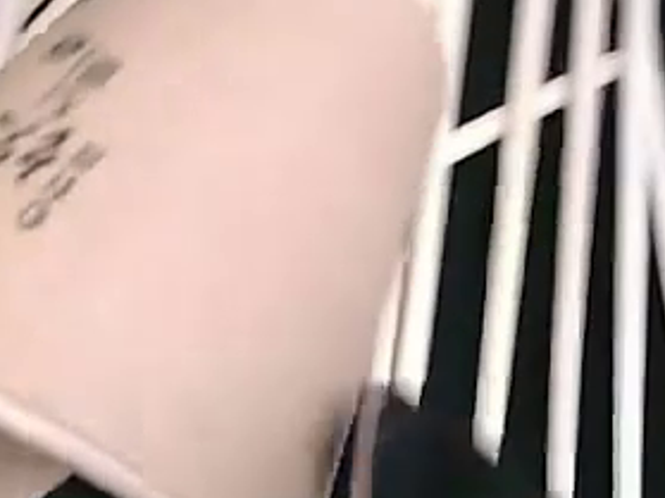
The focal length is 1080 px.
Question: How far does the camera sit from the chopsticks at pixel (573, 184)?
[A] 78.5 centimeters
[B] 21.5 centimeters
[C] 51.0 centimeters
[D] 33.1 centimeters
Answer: [B]

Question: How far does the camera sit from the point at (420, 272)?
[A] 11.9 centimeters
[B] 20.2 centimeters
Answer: [B]

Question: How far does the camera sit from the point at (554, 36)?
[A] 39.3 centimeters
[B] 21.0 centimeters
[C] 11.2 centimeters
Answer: [B]

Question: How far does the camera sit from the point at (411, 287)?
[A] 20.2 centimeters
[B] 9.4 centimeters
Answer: [A]

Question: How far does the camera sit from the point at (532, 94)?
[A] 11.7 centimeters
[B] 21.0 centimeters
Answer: [B]

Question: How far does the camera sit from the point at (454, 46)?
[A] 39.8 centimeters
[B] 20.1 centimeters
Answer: [B]

